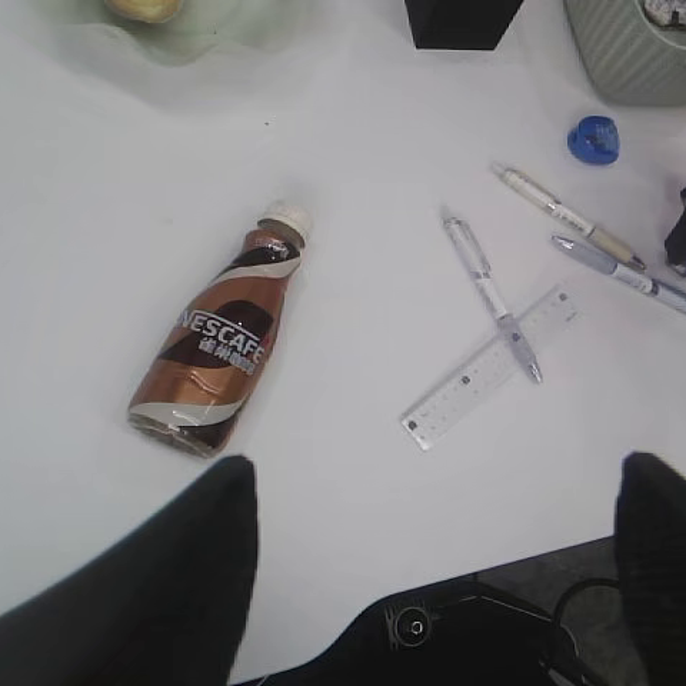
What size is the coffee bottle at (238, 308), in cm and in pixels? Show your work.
Actual size ≈ 16.2 cm
Opposite edges: (167, 443), (292, 209)
Size in pixels = √((292 − 167)² + (443 − 209)²) = 265 px
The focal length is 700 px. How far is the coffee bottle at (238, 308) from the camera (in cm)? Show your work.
Depth = focal length × actual size ÷ size in pixels = 700 × 16.2 ÷ 265 = 42.8 cm
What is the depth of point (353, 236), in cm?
50.2
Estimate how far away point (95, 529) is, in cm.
40.3
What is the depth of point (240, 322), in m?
0.406
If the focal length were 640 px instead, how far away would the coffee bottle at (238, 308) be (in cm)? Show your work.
Depth = focal length × actual size ÷ size in pixels = 640 × 16.2 ÷ 265 = 39.1 cm
